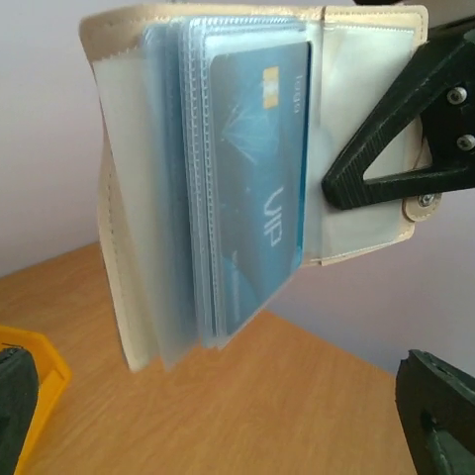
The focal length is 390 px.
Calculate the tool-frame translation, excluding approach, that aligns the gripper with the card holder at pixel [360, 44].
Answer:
It's 0.052 meters to the right and 0.073 meters up.
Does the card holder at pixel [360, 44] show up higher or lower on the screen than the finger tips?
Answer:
The card holder at pixel [360, 44] is higher in the image.
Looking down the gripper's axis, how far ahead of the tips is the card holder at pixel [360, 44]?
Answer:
0.087 meters.
